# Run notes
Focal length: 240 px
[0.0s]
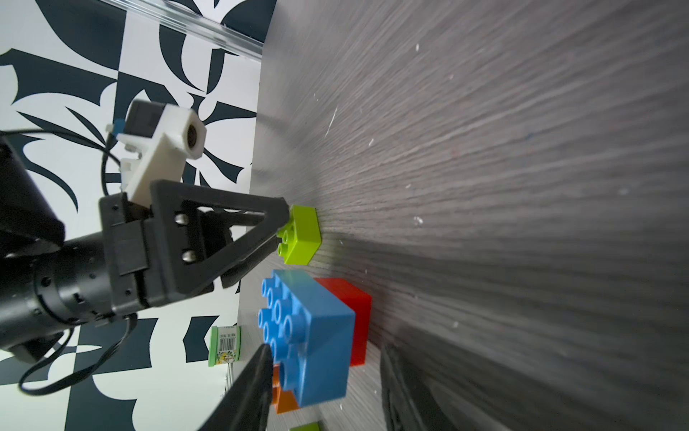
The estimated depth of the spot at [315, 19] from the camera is 243 mm.
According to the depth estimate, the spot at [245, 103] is 645 mm from the camera.
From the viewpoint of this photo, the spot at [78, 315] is 150 mm away.
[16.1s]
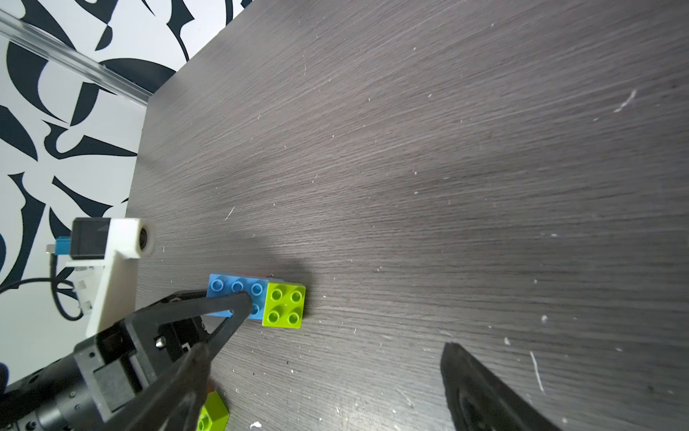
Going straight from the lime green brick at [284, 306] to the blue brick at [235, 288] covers 43 mm.
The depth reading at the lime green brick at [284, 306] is 198 mm.
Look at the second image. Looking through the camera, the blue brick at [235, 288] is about 202 mm away.
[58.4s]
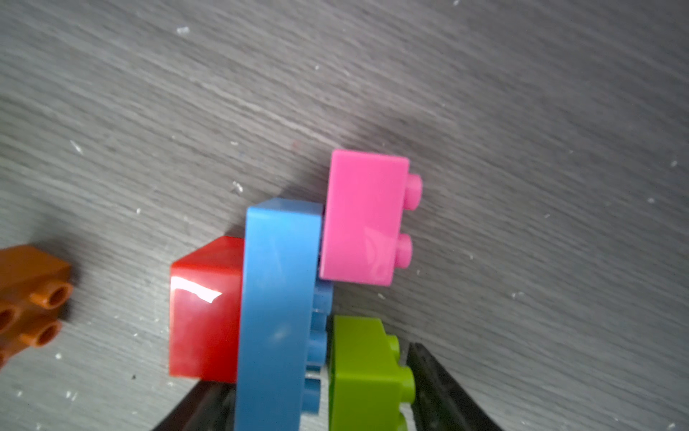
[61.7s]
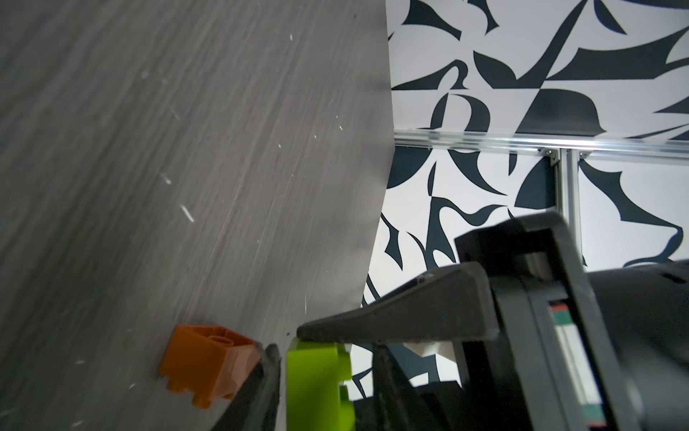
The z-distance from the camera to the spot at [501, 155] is 648 mm.
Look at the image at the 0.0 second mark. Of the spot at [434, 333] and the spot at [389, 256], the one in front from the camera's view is the spot at [434, 333].
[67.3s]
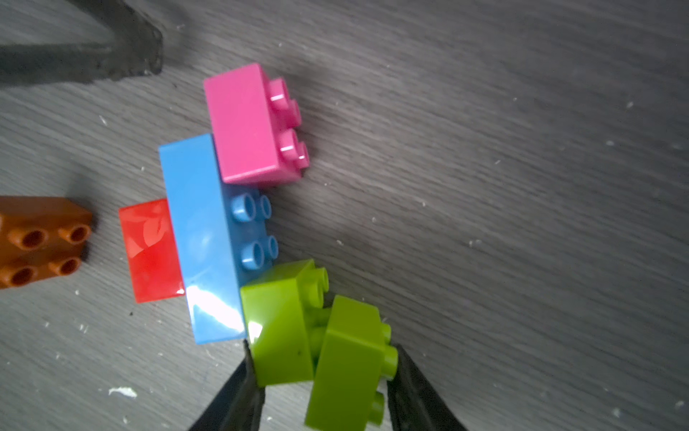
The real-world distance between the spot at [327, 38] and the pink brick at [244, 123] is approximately 54 mm.
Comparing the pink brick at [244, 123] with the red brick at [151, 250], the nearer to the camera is the pink brick.
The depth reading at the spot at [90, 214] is 118 mm.
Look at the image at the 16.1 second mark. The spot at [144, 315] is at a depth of 162 mm.
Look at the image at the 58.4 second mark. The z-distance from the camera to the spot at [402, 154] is 88 mm.
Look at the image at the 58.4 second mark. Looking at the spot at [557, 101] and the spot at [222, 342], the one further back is the spot at [557, 101].
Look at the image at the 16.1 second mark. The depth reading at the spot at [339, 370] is 188 mm.
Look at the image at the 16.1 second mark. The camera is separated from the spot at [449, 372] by 91 mm.
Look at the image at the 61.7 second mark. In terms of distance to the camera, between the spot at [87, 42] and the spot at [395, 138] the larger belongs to the spot at [395, 138].
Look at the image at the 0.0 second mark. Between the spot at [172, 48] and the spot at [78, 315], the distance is 643 mm.
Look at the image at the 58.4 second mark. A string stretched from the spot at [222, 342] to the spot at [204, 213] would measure 48 mm.
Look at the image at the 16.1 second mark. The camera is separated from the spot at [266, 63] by 344 mm.
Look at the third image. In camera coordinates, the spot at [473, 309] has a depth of 96 mm.
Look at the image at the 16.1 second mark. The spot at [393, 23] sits 220 mm from the camera.
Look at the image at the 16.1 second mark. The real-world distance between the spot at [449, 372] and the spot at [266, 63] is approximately 389 mm.
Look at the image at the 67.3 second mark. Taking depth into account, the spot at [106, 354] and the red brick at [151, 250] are 72 mm apart.
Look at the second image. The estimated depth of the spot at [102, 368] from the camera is 150 mm.
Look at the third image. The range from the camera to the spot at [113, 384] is 103 mm.
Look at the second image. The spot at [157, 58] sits 560 mm from the camera.
